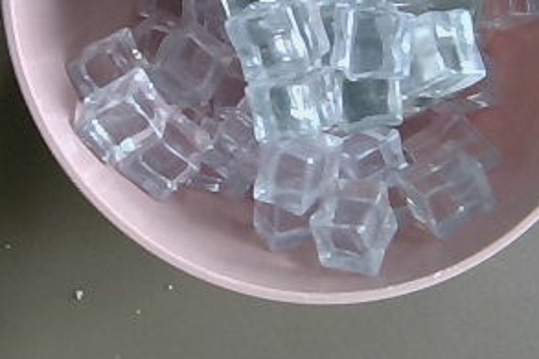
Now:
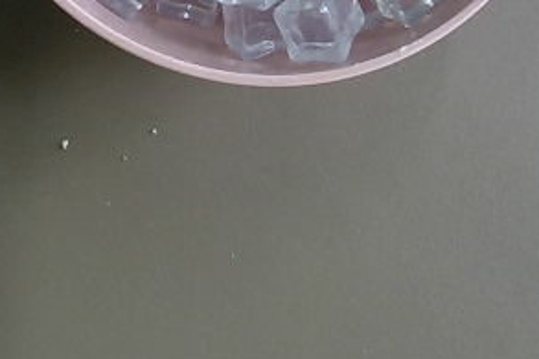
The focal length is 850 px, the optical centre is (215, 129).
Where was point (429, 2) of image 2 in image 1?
[463, 214]
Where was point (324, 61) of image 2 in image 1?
[355, 272]
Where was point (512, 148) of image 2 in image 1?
[524, 326]
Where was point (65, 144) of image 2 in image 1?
[79, 294]
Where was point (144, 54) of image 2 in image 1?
[179, 264]
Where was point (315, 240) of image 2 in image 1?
out of view
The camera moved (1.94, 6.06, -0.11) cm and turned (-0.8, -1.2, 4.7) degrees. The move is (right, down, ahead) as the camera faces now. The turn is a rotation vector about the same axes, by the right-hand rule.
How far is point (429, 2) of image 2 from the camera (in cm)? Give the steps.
In image 1: (463, 214)
Lens distortion: small
With the camera's turn undone = (463, 214) rotated by (0.8, 1.2, -4.7) degrees = (488, 181)
Disparity in y = 181 - 2 = 179 px
Pixels from centre = 181 - 129 = 52 px
Depth = (focal length * move down - pixels from centre * move ahead) / disparity = (850 * 6.06 - 52 * (-0.11)) / 179 = (5151 - (-5.72)) / 179 = 5156.72 / 179 = 28.8 cm
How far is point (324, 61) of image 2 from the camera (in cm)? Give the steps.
In image 1: (355, 272)
Lens distortion: small
With the camera's turn undone = (355, 272) rotated by (0.8, 1.2, -4.7) degrees = (384, 248)
Disparity in y = 248 - 61 = 187 px
Pixels from centre = 248 - 129 = 119 px
Depth = (focal length * move down - pixels from centre * move ahead) / disparity = (850 * 6.06 - 119 * (-0.11)) / 187 = (5151 - (-13.09)) / 187 = 5164.09 / 187 = 27.6 cm
